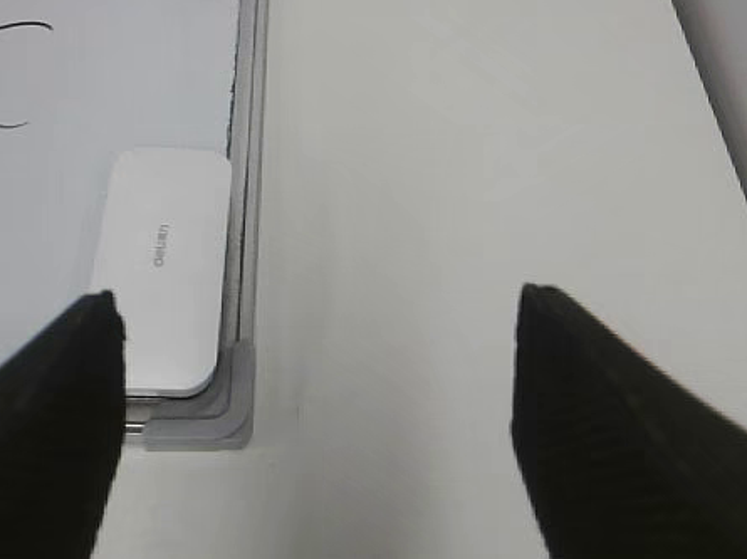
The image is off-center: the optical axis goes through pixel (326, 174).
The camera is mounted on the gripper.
Estimate the camera-relative 3D coordinates of the eraser. Units: inches. Axes: x right, y down, z forward.
(-2.9, 1.8, 15.4)
